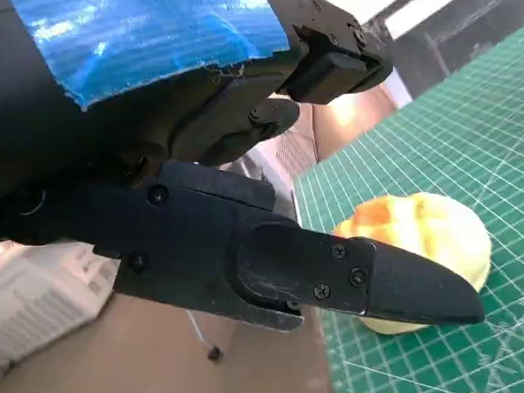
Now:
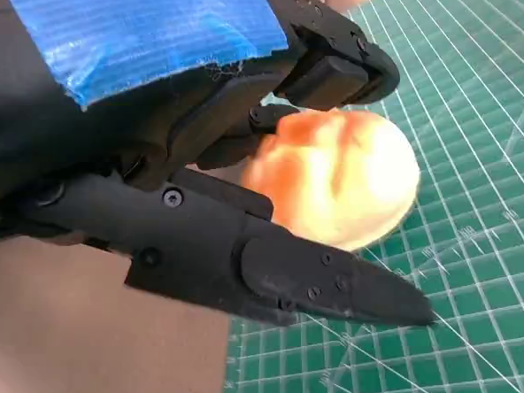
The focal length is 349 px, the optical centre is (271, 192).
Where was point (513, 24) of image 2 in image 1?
[516, 123]
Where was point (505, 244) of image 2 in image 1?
out of view
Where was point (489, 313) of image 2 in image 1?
out of view
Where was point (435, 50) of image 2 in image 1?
[458, 149]
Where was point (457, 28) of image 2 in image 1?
[469, 132]
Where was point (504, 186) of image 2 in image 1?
out of view
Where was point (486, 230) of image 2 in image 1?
out of view
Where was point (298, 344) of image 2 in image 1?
out of view
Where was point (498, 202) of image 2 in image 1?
out of view
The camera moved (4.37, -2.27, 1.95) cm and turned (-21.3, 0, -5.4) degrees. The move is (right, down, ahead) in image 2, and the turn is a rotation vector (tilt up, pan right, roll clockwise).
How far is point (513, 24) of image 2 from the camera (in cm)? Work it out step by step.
Match in image 1: (516, 123)
Lens distortion: small
With the camera's turn undone = (516, 123) rotated by (21.3, 0, 5.4) degrees = (565, -1)
Disparity in x = 565 − 513 = 52 px
Pixels from centre = 565 − 271 = 294 px
Depth = (focal length × move right − pixels from centre × move ahead) ÷ disparity = (349 × 4.37 − 294 × 1.95) ÷ 52 = (1525.13 − 573.3) ÷ 52 = 951.83 ÷ 52 = 18.3 cm
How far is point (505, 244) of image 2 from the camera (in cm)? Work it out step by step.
Match in image 1: out of view, so can't triangulate
Depth by eye ≈ 11.9 cm
